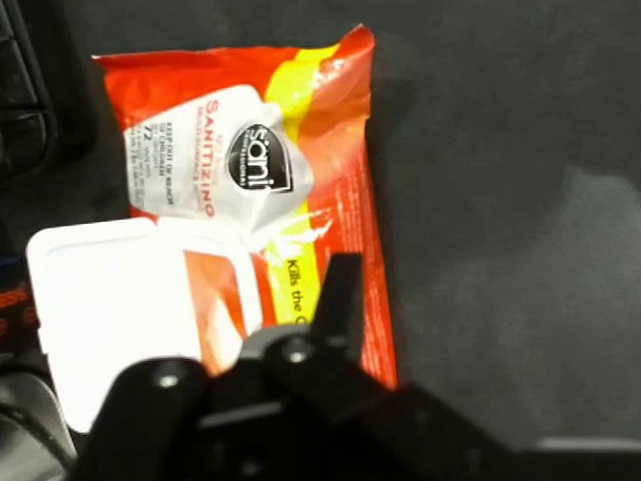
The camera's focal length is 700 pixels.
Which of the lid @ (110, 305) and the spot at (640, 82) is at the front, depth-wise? spot at (640, 82)
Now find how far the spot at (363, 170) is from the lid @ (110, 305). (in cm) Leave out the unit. 14
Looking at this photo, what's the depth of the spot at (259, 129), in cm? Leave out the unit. 32
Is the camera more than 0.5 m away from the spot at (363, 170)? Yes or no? no
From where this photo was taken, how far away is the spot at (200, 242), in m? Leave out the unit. 0.35
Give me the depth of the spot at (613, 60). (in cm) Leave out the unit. 31
